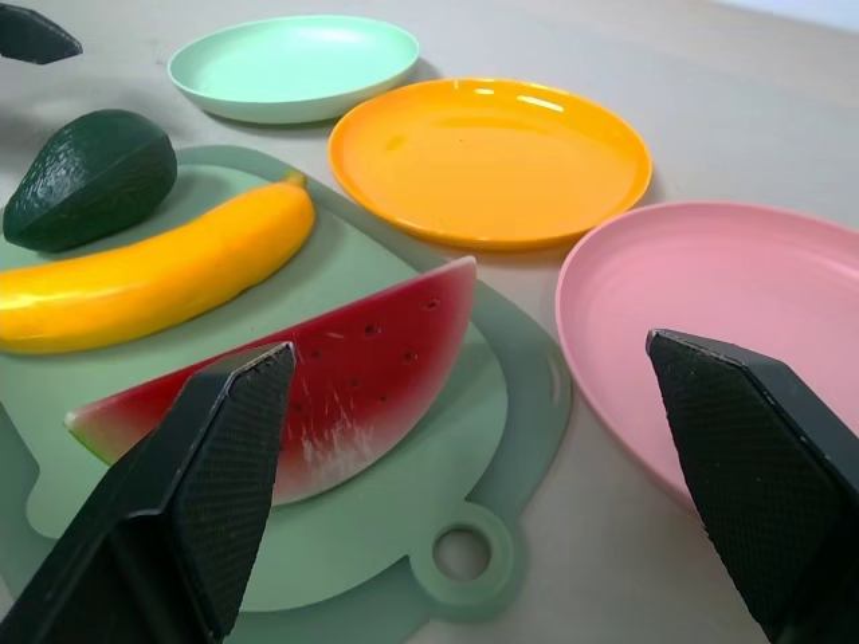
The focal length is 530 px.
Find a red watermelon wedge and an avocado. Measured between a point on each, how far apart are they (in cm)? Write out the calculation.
Red watermelon wedge: pixel (373, 358), depth ≈ 17.7 cm
Avocado: pixel (102, 173), depth ≈ 25.9 cm
Offset across the image ≈ 16.5 cm
Depth offset = 25.9 - 17.7 = 8.2 cm
Straight-line distance = sqrt(offset across the image^2 + depth offset^2) = sqrt(16.5^2 + 8.2^2) = 18.4 cm
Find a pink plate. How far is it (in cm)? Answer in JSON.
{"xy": [759, 278], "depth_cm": 26.0}
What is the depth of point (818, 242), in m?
0.27
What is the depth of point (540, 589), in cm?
16.7
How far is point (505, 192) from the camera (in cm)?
31.5
